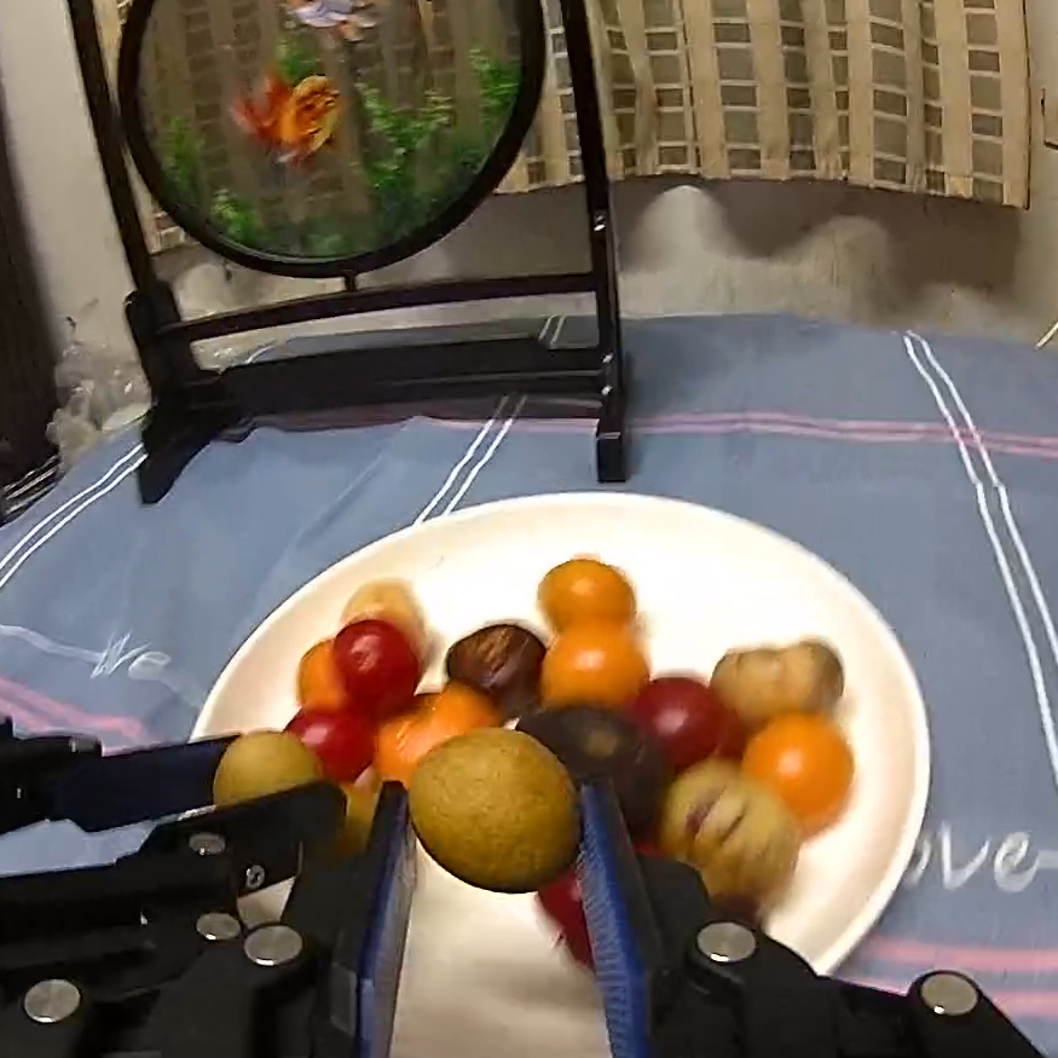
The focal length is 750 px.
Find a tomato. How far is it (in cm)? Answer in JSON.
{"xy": [377, 663], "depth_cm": 22.4}
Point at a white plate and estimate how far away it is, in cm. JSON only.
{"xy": [492, 1007], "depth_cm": 19.0}
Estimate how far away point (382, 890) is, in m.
0.090
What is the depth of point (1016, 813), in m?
0.200
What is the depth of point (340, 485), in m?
0.449
